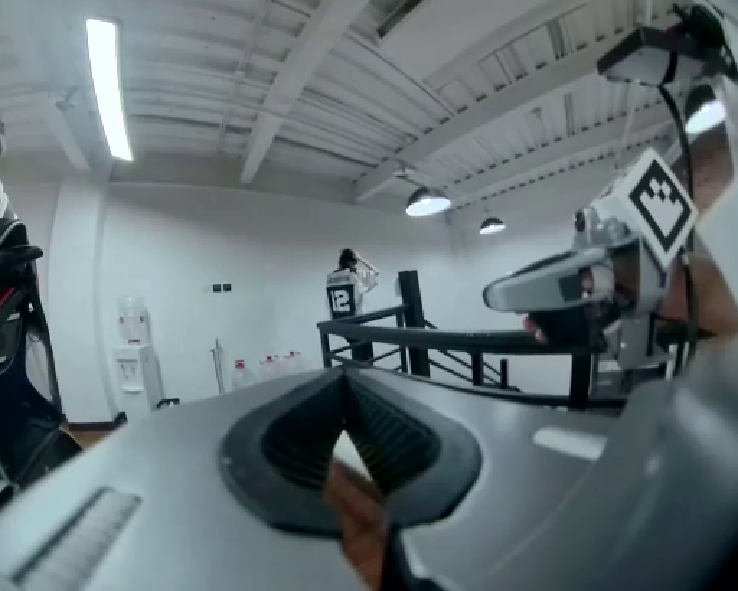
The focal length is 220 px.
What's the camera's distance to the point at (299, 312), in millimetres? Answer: Roughly 2703 mm from the viewpoint.
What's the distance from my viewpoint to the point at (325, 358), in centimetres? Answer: 150.2 cm.
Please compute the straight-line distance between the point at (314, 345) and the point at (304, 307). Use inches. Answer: I get 20.9 in.
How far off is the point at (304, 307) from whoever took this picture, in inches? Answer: 108.6 in, roughly.
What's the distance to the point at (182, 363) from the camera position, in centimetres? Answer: The point at (182, 363) sits about 173.6 cm away.
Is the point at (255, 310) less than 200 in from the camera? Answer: Yep.
